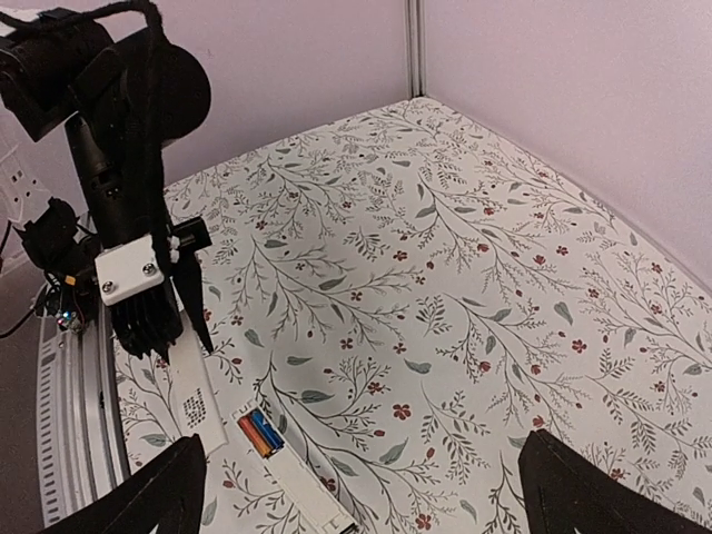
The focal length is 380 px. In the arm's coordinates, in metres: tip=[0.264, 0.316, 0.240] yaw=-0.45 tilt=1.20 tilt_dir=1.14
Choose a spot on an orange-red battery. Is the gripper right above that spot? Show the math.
Orange-red battery: pixel (253, 434)
Spot straight below the gripper: (374, 525)
Error right in the image ≈ -0.104 m
Error up in the image ≈ 0.077 m
Image right, in the arm's axes = (cos(yaw), sin(yaw)) = (cos(-0.45), sin(-0.45)) = (0.900, -0.435)
Image up, in the arm's axes = (-sin(yaw), cos(yaw)) = (0.435, 0.900)
Move = error right × image right + error up × image up = -0.104 × (0.900, -0.435) + 0.077 × (0.435, 0.900) = (-0.060, 0.115) m
Goal = tip + move = (0.264, 0.316) + (-0.060, 0.115) = (0.204, 0.431) m
Length of the move = √((-0.060)² + 0.115²) = 0.130 m
Lined up (within 0.02 m)? 0.130 ≥ 0.02, so no
